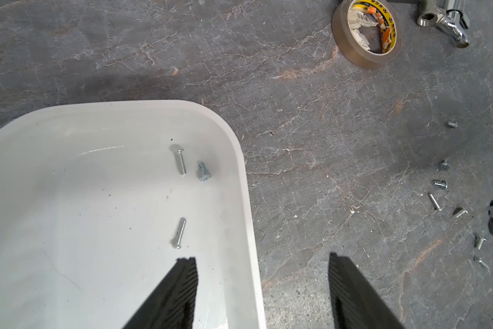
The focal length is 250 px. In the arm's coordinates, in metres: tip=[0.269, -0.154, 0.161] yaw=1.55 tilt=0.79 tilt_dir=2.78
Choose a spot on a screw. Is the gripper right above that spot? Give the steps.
Screw: pixel (182, 222)
Spot straight below the gripper: (208, 234)
Error right in the picture ≈ -0.024 m
Error up in the picture ≈ 0.010 m
Picture right, in the arm's axes = (cos(yaw), sin(yaw)) = (cos(1.55), sin(1.55)) = (0.021, 1.000)
Picture up, in the arm's axes = (-sin(yaw), cos(yaw)) = (-1.000, 0.021)
Move = error right · picture right + error up · picture up = -0.024 · (0.021, 1.000) + 0.010 · (-1.000, 0.021) = (-0.011, -0.024) m
Target = tip + move = (0.269, -0.154) + (-0.011, -0.024) = (0.258, -0.178) m
Length of the move = √((-0.011)² + (-0.024)²) = 0.026 m
Lined up (within 0.02 m)? 0.026 ≥ 0.02, so no
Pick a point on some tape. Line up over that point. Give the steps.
Tape: pixel (363, 10)
Spot straight below the gripper: (208, 234)
Error right in the picture ≈ 0.194 m
Error up in the picture ≈ 0.264 m
Picture right, in the arm's axes = (cos(yaw), sin(yaw)) = (cos(1.55), sin(1.55)) = (0.021, 1.000)
Picture up, in the arm's axes = (-sin(yaw), cos(yaw)) = (-1.000, 0.021)
Move = error right · picture right + error up · picture up = 0.194 · (0.021, 1.000) + 0.264 · (-1.000, 0.021) = (-0.260, 0.200) m
Target = tip + move = (0.269, -0.154) + (-0.260, 0.200) = (0.009, 0.046) m
Length of the move = √((-0.260)² + 0.200²) = 0.328 m
Lined up before the move (within 0.02 m)? 0.328 ≥ 0.02, so no
